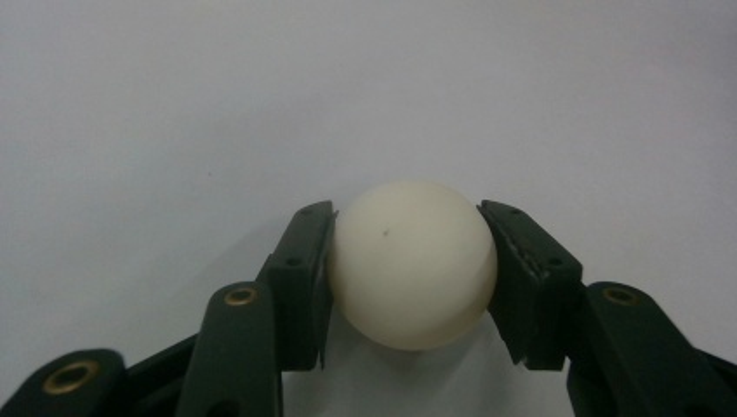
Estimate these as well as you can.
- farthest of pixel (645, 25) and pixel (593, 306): Pixel (645, 25)
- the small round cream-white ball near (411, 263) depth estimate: 6.4 centimetres
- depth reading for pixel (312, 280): 6.6 centimetres
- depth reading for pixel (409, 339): 7.2 centimetres
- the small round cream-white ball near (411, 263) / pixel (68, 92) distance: 14.5 centimetres
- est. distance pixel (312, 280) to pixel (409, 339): 2.2 centimetres
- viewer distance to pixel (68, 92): 13.5 centimetres
